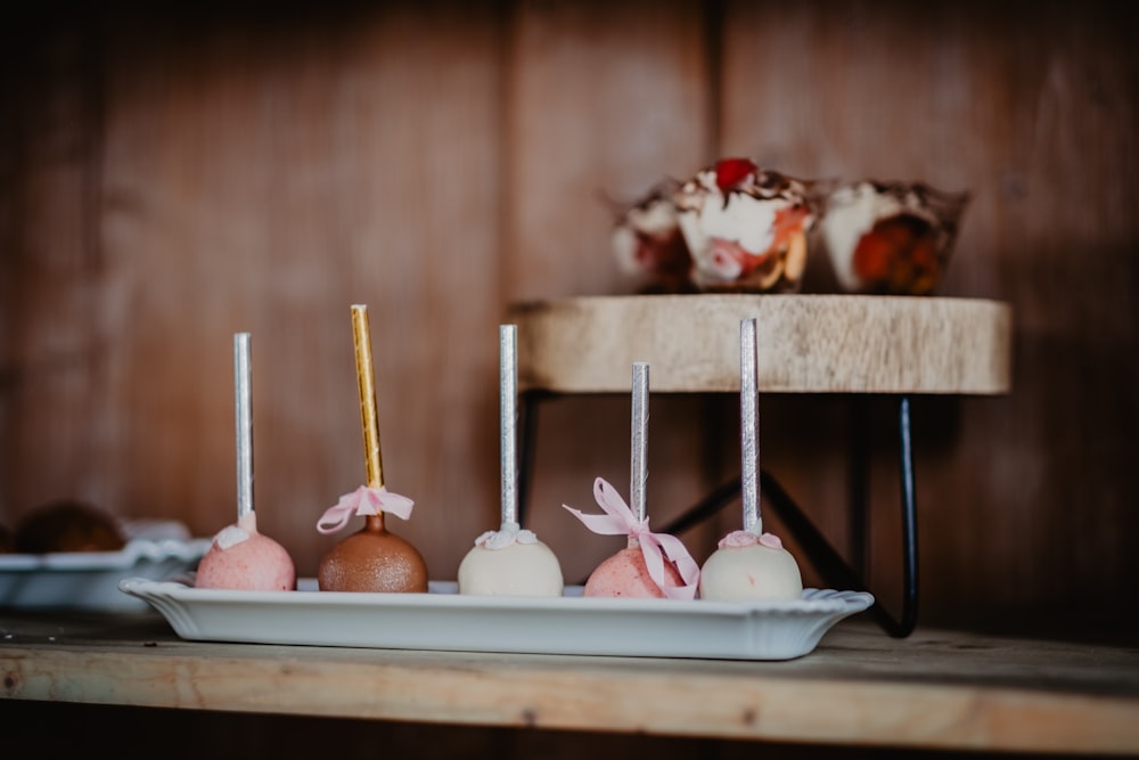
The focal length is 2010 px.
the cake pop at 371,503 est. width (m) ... 0.038
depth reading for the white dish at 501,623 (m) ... 0.800
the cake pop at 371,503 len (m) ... 0.119
